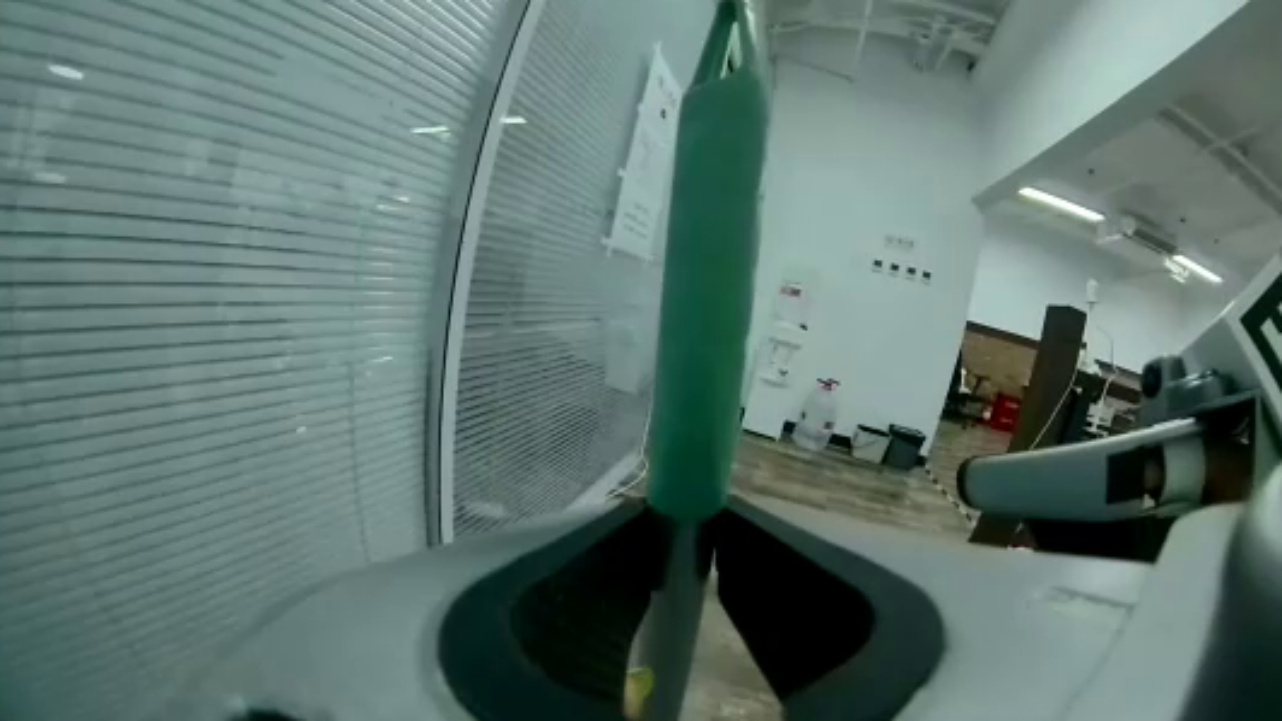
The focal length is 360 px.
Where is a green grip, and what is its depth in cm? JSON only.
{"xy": [724, 119], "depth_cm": 7.0}
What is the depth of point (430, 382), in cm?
61.0
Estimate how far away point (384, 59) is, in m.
0.366
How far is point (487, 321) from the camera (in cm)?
71.8
